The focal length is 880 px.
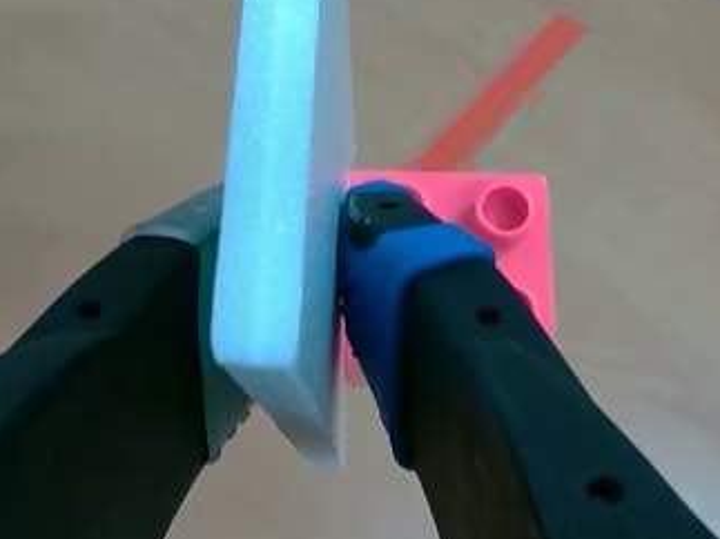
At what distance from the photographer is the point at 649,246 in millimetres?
407

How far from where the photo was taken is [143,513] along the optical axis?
0.098m

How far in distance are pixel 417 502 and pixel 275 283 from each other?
0.257m

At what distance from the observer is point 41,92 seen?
411 millimetres

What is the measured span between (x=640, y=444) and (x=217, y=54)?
27.5cm

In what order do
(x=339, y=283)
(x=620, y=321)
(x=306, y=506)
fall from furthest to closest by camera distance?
(x=620, y=321)
(x=306, y=506)
(x=339, y=283)

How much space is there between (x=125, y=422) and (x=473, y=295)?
0.037 meters

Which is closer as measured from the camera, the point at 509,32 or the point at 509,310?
the point at 509,310

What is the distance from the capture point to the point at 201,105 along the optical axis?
1.380ft

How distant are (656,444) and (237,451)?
0.535ft

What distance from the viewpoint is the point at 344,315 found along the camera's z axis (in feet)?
0.367

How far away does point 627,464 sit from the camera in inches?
2.67

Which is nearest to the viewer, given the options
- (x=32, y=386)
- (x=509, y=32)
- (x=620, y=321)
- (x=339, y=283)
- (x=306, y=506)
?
(x=32, y=386)

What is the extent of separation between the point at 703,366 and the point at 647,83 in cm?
18.2

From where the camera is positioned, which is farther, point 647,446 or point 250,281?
point 647,446

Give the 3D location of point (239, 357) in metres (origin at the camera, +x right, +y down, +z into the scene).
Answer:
(-0.010, 0.007, 0.077)

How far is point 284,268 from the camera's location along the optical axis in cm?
7.8

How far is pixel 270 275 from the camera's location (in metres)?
0.078

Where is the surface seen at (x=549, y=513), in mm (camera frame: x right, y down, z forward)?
(14, 17, 63)

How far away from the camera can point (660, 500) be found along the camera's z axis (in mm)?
64

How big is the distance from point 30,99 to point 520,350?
0.377 m

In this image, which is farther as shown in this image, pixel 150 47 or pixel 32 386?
pixel 150 47

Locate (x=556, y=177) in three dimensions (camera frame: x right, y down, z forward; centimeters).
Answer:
(9.7, -4.6, 42.6)
